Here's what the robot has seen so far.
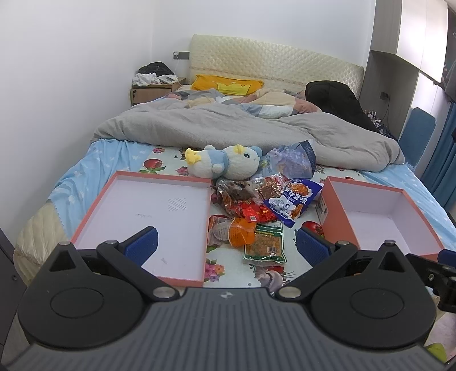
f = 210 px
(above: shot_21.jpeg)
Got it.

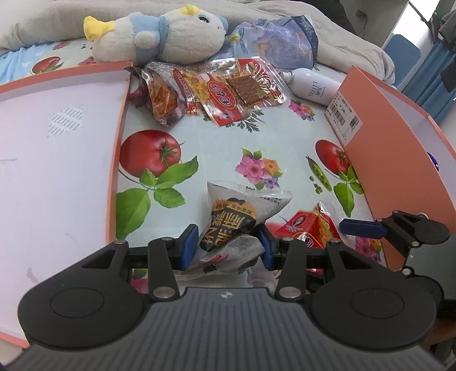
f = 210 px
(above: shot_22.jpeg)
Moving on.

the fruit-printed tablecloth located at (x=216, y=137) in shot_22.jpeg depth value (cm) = 25.5
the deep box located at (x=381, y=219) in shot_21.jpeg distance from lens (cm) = 59.5
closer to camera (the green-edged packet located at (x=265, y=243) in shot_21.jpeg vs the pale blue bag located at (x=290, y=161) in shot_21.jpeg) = green-edged packet
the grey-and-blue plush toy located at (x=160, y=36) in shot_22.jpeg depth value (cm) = 25.8
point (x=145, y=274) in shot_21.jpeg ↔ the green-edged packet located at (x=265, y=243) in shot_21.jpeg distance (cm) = 44.8
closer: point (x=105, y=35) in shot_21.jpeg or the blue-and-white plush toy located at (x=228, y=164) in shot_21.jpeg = blue-and-white plush toy located at (x=228, y=164) in shot_21.jpeg
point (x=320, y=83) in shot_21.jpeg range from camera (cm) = 134.5
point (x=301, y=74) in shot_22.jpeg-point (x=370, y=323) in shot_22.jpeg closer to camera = point (x=370, y=323) in shot_22.jpeg
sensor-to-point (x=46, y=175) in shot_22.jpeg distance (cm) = 16.3
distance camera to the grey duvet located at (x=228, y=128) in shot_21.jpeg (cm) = 88.5
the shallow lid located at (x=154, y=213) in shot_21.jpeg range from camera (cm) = 54.1
